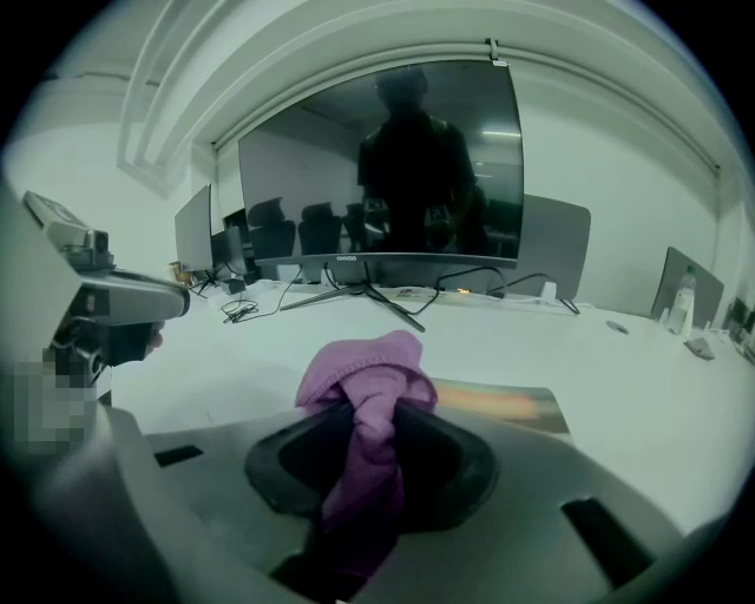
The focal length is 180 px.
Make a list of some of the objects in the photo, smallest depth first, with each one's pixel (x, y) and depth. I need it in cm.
mouse pad: [525, 417], 12.3 cm
black cable: [244, 307], 41.4 cm

